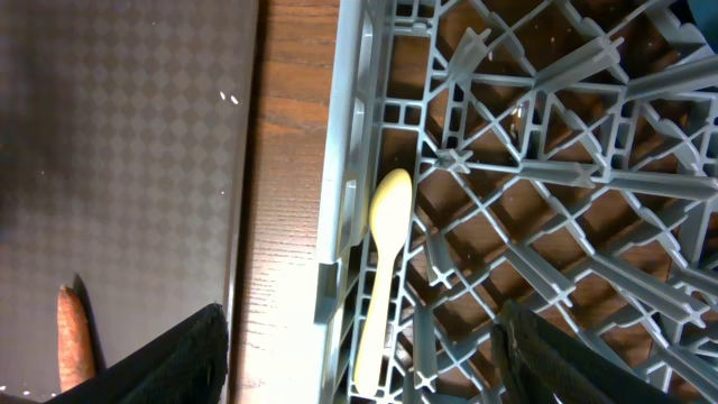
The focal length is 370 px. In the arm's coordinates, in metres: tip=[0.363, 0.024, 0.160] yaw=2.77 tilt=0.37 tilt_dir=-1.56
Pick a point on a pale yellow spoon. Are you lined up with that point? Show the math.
Pale yellow spoon: pixel (389, 212)
Spot straight below the gripper: (386, 239)
Gap right in the picture ≈ 0.001 m
Gap up in the picture ≈ 0.017 m
Picture right, in the arm's axes = (cos(yaw), sin(yaw)) = (cos(2.77), sin(2.77)) = (-0.932, 0.363)
Picture up, in the arm's axes = (-sin(yaw), cos(yaw)) = (-0.363, -0.932)
Move = gap right × picture right + gap up × picture up = 0.001 × (-0.932, 0.363) + 0.017 × (-0.363, -0.932) = (-0.007, -0.015) m
Target = tip + move = (0.363, 0.024) + (-0.007, -0.015) = (0.356, 0.009) m
Length of the move = √((-0.007)² + (-0.015)²) = 0.017 m
Lined up (within 0.02 m)? 0.017 < 0.02, so yes
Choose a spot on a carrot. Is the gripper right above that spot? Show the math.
Carrot: pixel (73, 332)
Spot straight below the gripper: (386, 239)
Gap right in the picture ≈ -0.255 m
Gap up in the picture ≈ -0.092 m
Picture right, in the arm's axes = (cos(yaw), sin(yaw)) = (cos(2.77), sin(2.77)) = (-0.932, 0.363)
Picture up, in the arm's axes = (-sin(yaw), cos(yaw)) = (-0.363, -0.932)
Move = gap right × picture right + gap up × picture up = -0.255 × (-0.932, 0.363) + (-0.092) × (-0.363, -0.932) = (0.271, -0.007) m
Target = tip + move = (0.363, 0.024) + (0.271, -0.007) = (0.634, 0.017) m
Length of the move = √(0.271² + (-0.007)²) = 0.271 m
Lined up (within 0.02 m)? 0.271 ≥ 0.02, so no
